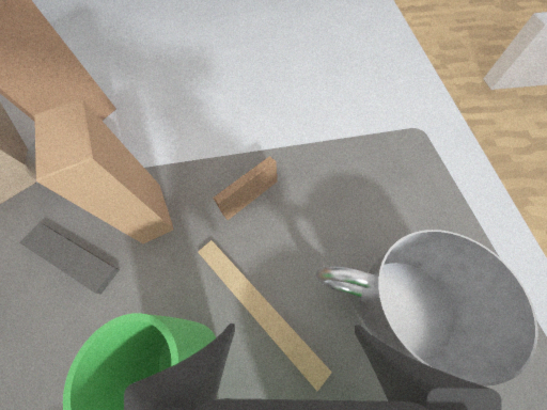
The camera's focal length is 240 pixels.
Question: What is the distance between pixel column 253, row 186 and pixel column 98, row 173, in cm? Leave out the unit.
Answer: 12

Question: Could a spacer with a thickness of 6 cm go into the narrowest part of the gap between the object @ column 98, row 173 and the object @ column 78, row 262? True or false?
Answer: false

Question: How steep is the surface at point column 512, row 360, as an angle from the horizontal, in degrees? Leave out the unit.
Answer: 89

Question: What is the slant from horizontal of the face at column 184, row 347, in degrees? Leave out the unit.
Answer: 90

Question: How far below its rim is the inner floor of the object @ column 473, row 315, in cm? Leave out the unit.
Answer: 6

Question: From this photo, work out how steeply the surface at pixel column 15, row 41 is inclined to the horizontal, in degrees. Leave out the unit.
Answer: 90

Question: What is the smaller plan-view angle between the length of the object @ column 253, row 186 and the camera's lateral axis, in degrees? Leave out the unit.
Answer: 41

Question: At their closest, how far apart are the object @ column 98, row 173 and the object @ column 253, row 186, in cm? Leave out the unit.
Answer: 5

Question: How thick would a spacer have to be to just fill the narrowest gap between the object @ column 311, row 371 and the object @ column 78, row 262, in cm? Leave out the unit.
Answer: 8

